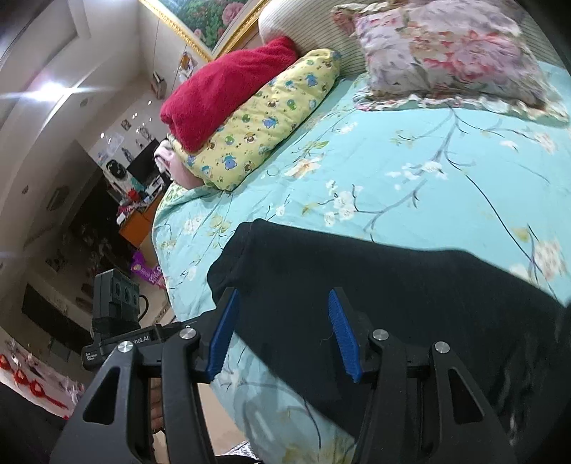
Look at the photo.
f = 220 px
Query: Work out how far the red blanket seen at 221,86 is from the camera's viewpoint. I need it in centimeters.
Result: 44.6 centimetres
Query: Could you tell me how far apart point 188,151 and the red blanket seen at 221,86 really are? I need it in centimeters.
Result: 19.0 centimetres
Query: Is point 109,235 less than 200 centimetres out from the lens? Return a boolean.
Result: false
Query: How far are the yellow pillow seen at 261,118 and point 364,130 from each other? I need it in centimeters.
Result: 26.2 centimetres
